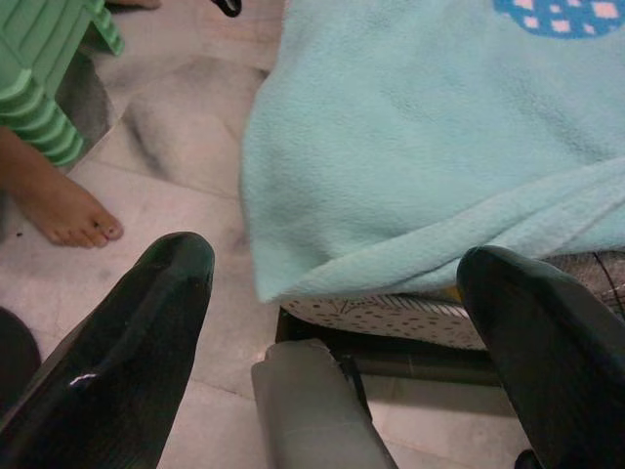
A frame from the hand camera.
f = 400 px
Operator: Point [435, 452] — depth (inches)?
Robot: 22.1 inches.
Operator: what is distance of point [319, 281] to the camera
(in inches)
Robot: 8.7 inches.
Operator: Tell me if point [312, 294] is beyond 6.1 inches from the camera. Answer yes or no.
Robot: Yes.
Operator: Estimate depth: point [368, 62]. (in inches)
Robot: 10.1 inches.
Operator: Let me know the depth of point [300, 253]. (in inches)
Robot: 9.0 inches.
Operator: I'd like to know the distance between point [435, 452] and point [312, 294]. (in inches)
Robot: 18.4 inches.
Operator: Find the distance between point [406, 213] and the camera. (in inches)
Robot: 8.5 inches.
